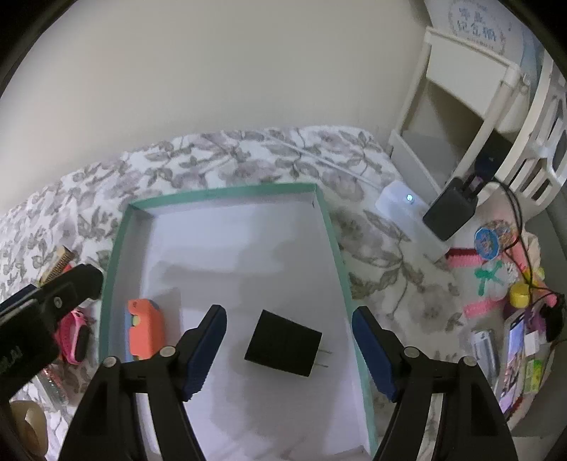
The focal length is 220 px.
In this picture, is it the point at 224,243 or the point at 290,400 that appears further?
the point at 224,243

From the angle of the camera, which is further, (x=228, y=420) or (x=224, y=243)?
(x=224, y=243)

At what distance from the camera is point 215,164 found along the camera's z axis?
0.286 metres

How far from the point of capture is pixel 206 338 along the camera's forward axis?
0.083m

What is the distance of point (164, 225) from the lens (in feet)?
0.739

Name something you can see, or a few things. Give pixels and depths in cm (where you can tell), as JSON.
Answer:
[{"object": "black plug adapter", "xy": [283, 343], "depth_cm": 15.1}, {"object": "pink watch", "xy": [72, 335]}, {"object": "white charger", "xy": [404, 209], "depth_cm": 23.7}]

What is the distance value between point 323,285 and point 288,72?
0.345m

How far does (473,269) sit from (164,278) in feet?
1.375

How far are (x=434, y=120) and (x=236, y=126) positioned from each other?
466mm

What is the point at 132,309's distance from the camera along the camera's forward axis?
0.510 ft

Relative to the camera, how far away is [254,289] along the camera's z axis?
0.199 m

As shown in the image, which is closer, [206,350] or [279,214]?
[206,350]

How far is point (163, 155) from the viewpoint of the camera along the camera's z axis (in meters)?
0.295

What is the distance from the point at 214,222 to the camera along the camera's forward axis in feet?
0.763

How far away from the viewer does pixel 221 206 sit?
0.241 meters

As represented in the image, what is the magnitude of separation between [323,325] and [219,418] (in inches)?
4.99

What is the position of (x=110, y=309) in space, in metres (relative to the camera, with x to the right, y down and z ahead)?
(-0.173, 0.058, 0.155)

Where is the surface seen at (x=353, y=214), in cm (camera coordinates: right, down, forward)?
(8.1, -4.4, 25.8)
